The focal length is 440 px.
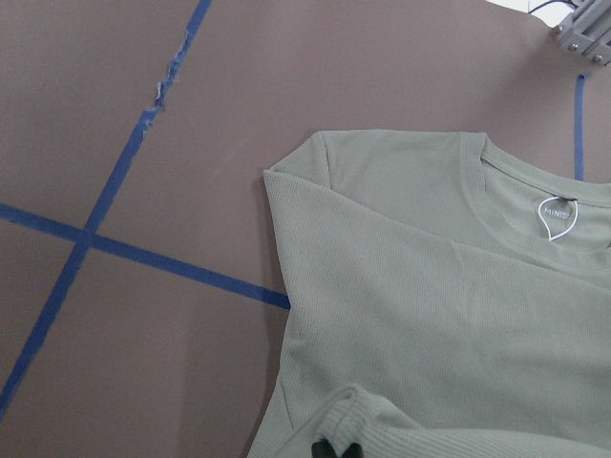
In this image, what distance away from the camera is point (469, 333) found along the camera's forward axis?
13.55 inches

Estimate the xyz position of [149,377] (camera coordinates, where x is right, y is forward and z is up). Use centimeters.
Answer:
(-10.1, 28.7, -9.4)

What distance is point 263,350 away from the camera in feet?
1.014

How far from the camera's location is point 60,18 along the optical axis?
1.206 feet

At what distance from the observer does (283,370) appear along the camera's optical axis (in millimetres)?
307

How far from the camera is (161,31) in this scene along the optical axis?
387mm

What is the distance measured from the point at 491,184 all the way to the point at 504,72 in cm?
14.5

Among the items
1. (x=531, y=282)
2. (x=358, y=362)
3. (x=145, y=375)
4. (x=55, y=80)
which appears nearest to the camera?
(x=145, y=375)

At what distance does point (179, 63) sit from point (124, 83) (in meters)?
0.050

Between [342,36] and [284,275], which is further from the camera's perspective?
[342,36]

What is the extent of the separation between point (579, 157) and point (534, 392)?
25.0 centimetres

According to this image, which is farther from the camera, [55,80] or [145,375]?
[55,80]

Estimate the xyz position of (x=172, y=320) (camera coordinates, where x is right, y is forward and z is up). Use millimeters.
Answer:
(-91, 303, -60)

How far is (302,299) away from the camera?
0.327 meters

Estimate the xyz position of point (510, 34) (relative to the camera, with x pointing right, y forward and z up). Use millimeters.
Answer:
(227, 493, 219)

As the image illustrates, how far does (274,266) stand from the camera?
334mm

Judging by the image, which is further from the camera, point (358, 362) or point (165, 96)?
point (165, 96)

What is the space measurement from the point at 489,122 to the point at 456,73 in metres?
0.061

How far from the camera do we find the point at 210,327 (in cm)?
30.6

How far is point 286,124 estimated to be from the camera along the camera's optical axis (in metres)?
0.382

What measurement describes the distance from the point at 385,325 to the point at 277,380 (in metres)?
0.089

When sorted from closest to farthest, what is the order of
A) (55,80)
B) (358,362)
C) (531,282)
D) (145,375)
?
1. (145,375)
2. (358,362)
3. (55,80)
4. (531,282)

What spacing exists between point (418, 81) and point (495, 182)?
12.4cm
